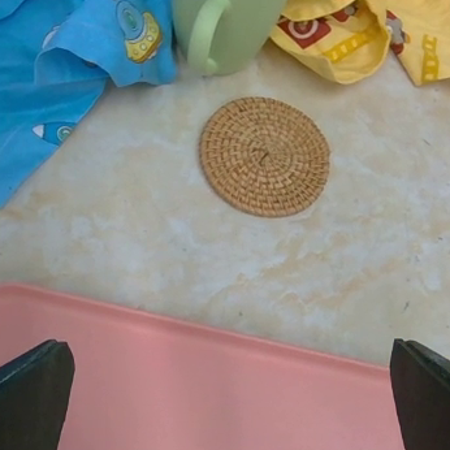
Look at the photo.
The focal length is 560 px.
Operator: Now determine: the woven coaster at (263,142) or the pale green mug at (229,1), which is farther from the camera?
Robot: the woven coaster
Operator: would the woven coaster at (263,142) be more than 46 mm across
Yes or no?
Robot: yes
